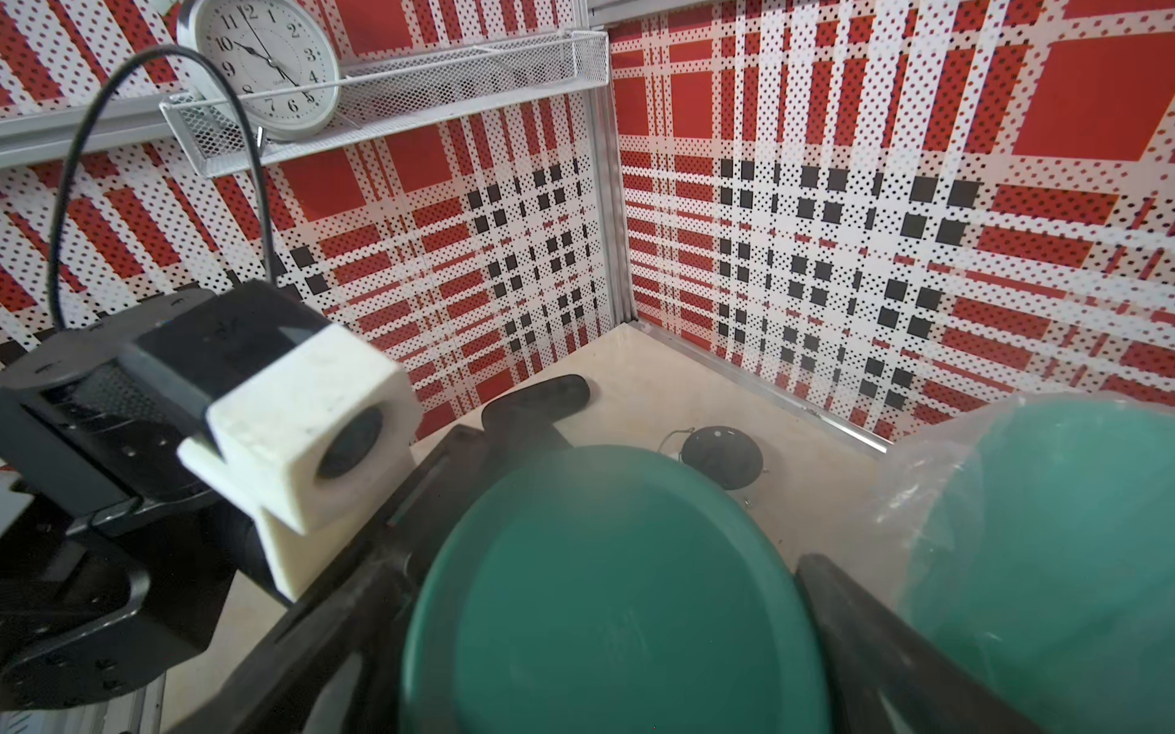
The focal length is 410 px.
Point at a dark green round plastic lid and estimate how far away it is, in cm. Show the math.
Position in the image: (609, 607)
Endpoints: (421, 589), (796, 589)
Span in pixels = 796 - 421 = 375 px
Physical span ≈ 7.1 cm
Distance = focal length * physical span / span in pixels = 410 * 7.1 / 375 = 7.8 cm
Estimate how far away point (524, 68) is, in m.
0.526
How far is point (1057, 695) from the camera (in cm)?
23.9
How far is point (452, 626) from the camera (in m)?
0.075
